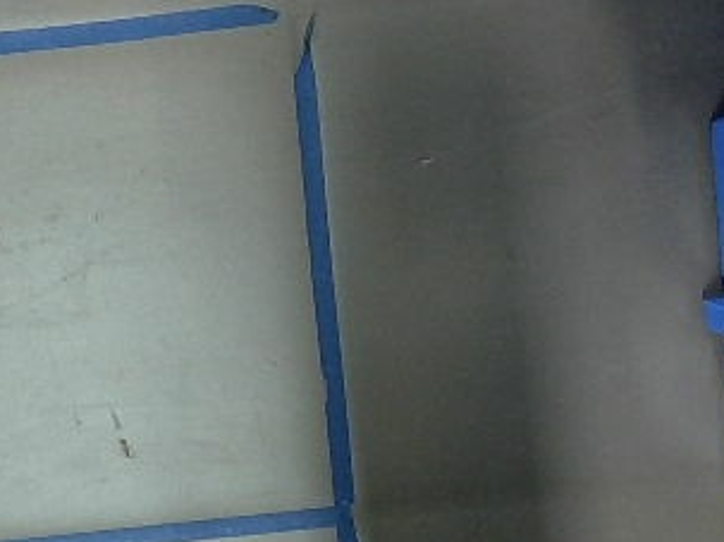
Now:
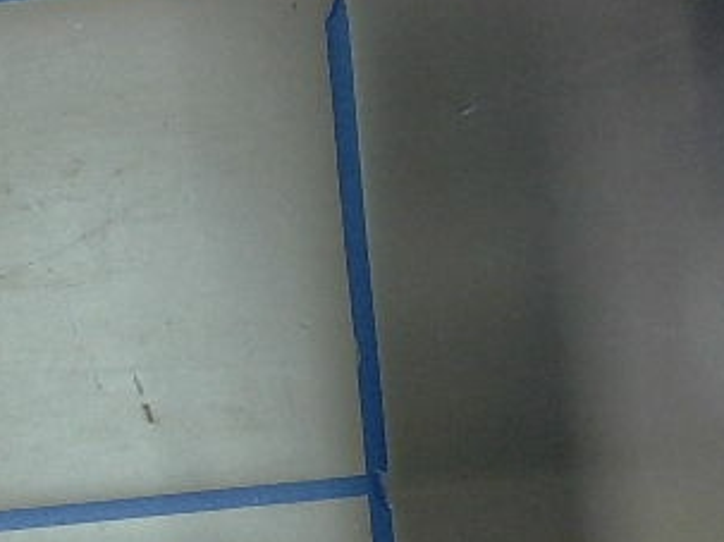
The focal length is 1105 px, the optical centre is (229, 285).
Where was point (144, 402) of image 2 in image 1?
[121, 437]
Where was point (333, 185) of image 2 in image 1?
[302, 230]
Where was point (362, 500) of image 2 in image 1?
[330, 530]
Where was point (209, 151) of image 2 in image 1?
[184, 198]
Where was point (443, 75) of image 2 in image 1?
[405, 127]
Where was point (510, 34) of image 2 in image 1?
[467, 90]
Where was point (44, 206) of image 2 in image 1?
[27, 250]
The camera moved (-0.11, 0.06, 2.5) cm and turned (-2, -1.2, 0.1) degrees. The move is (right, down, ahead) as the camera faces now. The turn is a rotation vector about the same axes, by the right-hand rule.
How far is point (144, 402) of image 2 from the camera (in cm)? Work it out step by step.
Same point in image 1: (121, 437)
Lens distortion: small
With the camera's turn undone = (121, 437) rotated by (2, 1.2, -0.1) degrees = (145, 398)
Parallax in y = 398 - 402 = -4 px, too small to triangulate
Depth ~ 50.7 cm
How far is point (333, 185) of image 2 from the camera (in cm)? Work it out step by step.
Same point in image 1: (302, 230)
Lens distortion: small
With the camera's turn undone = (302, 230) rotated by (2, 1.2, -0.1) degrees = (325, 191)
Parallax in x = 325 - 333 = -8 px, too small to triangulate
Depth ~ 48.5 cm
